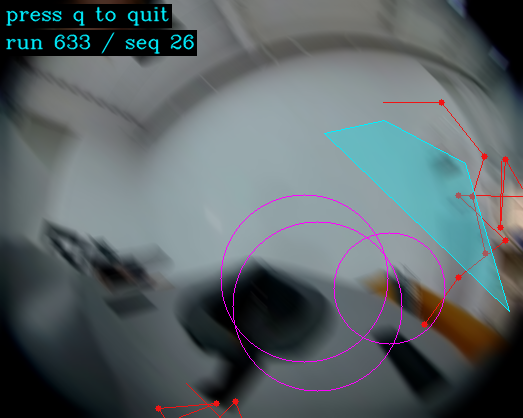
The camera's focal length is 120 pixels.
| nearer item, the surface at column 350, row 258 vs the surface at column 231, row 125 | The surface at column 350, row 258 |
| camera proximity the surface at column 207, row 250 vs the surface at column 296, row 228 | The surface at column 296, row 228 |
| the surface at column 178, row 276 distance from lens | 82.9 cm |
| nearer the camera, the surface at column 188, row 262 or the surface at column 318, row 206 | The surface at column 318, row 206 |
